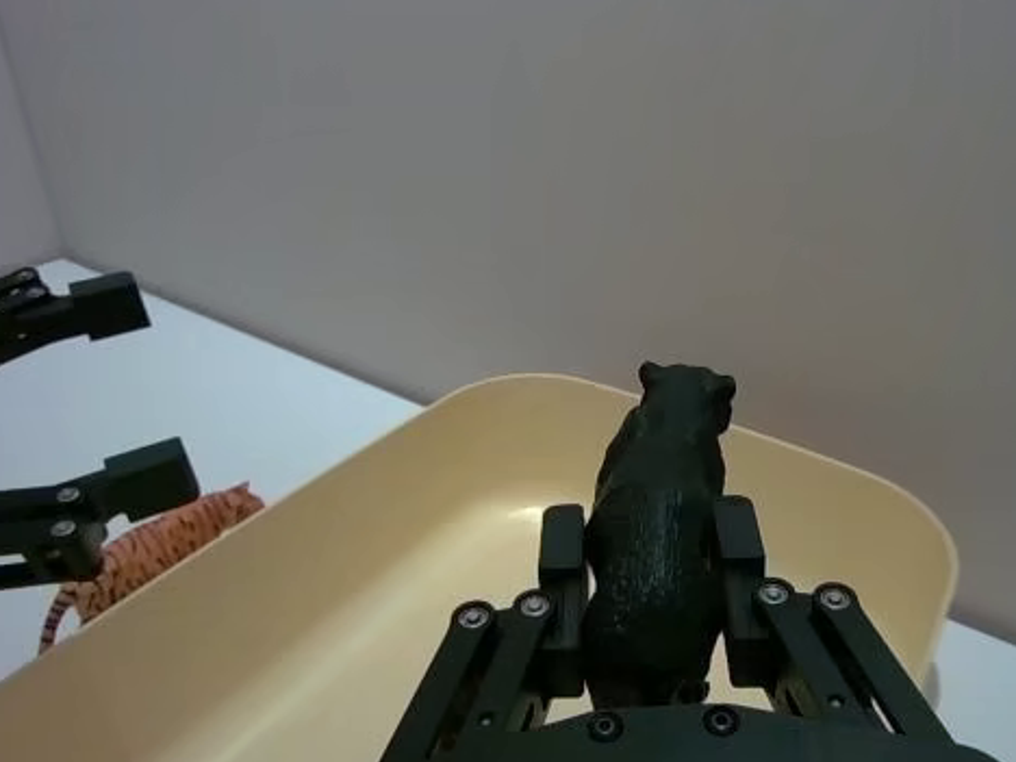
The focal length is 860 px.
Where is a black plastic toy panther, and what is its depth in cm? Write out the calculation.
Location: (661, 470)
Edges: (586, 532), (714, 540)
Size in pixels = √((714 − 586)² + (540 − 532)²) = 128 px
Actual size ≈ 2.4 cm
Depth = focal length × actual size / size in pixels = 860 × 2.4 / 128 = 16.1 cm
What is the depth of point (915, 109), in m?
0.312
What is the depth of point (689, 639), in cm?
14.9
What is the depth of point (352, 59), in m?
0.454
